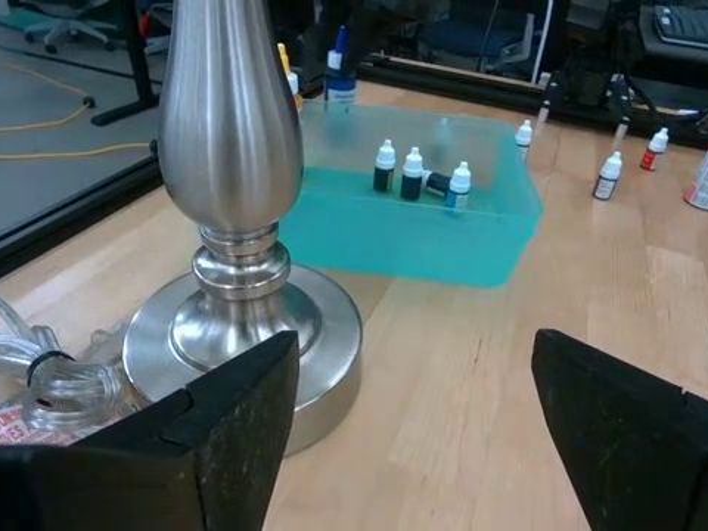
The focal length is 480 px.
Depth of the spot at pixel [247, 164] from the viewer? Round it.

18 cm

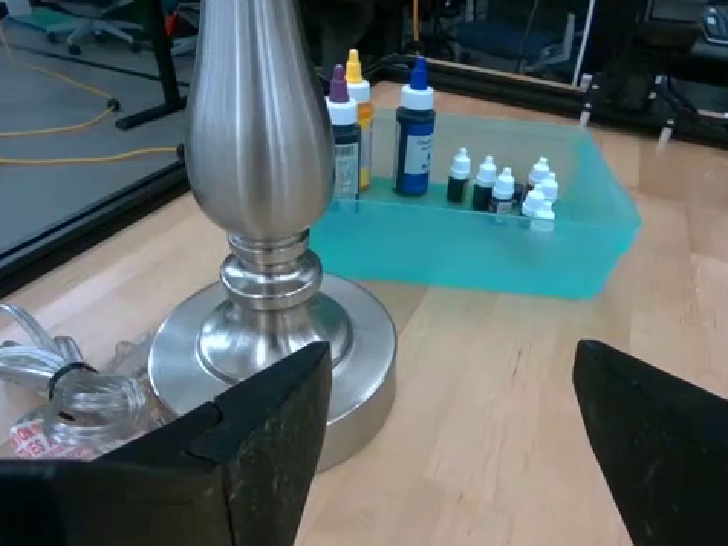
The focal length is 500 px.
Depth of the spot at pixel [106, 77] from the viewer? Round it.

334 cm

